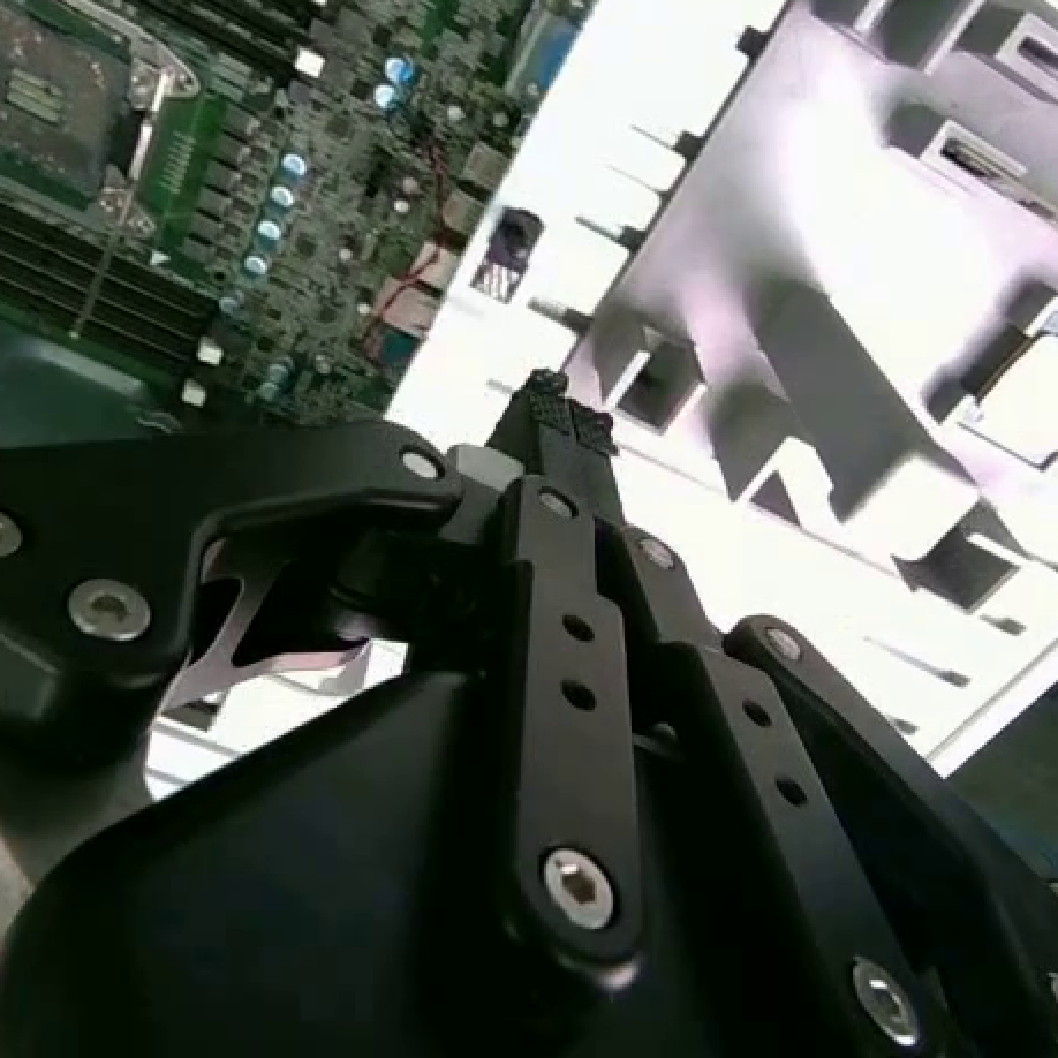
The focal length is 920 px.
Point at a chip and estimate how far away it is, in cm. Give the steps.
Position in the image: (35, 95)
Endpoints: (0, 153), (56, 30)
Apparent size = √((56 − 0)² + (153 − 30)²) = 135 px
Physical size ≈ 4.9 cm
Distance = focal length × physical size / apparent size = 920 × 4.9 / 135 = 33.4 cm
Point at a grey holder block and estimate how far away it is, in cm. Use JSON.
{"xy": [1049, 65], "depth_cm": 30.0}
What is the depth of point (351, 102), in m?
0.317
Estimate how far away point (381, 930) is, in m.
0.061
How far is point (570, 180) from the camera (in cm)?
18.3
